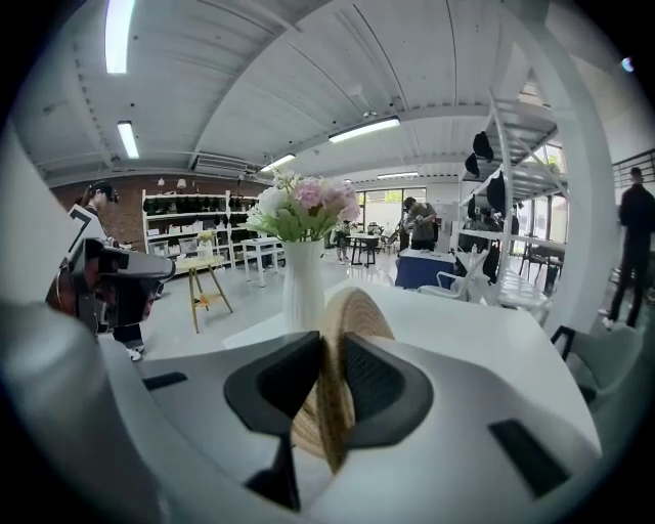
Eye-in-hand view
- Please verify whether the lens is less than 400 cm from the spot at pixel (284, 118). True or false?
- True.
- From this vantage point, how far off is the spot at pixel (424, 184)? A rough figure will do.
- 411 cm.
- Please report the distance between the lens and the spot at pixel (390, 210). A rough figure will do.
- 444 cm.
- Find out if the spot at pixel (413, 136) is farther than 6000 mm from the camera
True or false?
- False.
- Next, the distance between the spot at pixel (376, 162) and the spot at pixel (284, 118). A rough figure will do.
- 276 cm.
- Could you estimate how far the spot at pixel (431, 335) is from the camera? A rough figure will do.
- 34 cm.
